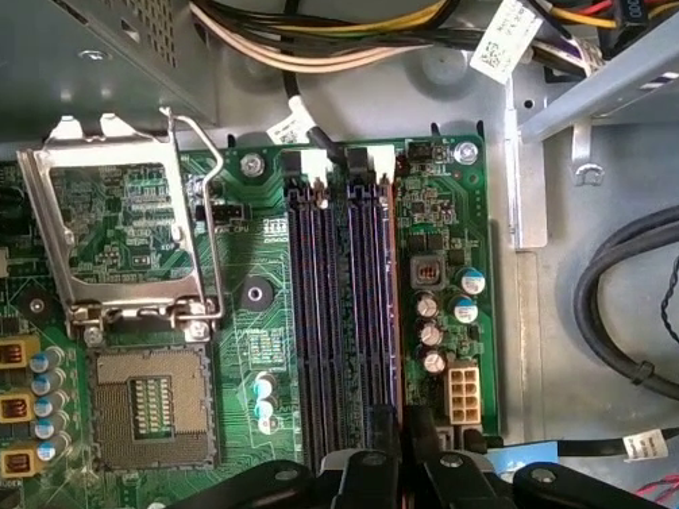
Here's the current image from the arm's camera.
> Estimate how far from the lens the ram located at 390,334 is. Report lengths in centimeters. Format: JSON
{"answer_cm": 16.8}
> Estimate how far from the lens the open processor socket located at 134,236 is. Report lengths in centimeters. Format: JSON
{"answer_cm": 18.4}
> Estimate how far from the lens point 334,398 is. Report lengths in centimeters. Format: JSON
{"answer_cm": 17.8}
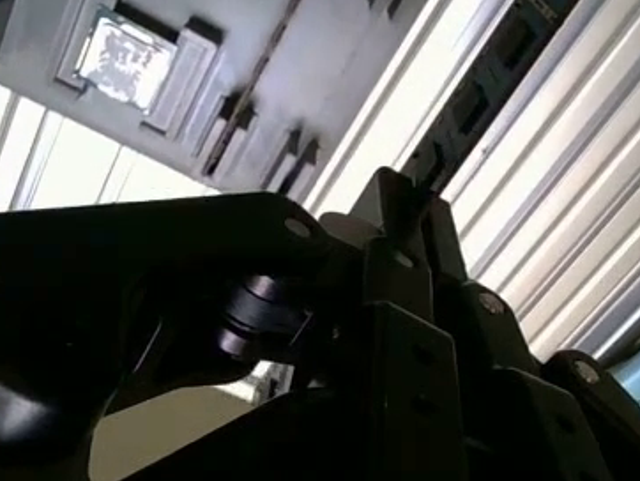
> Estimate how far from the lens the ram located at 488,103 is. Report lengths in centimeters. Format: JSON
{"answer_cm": 13.6}
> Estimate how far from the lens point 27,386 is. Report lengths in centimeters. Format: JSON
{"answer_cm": 6.8}
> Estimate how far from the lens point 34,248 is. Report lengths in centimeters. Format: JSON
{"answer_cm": 8.3}
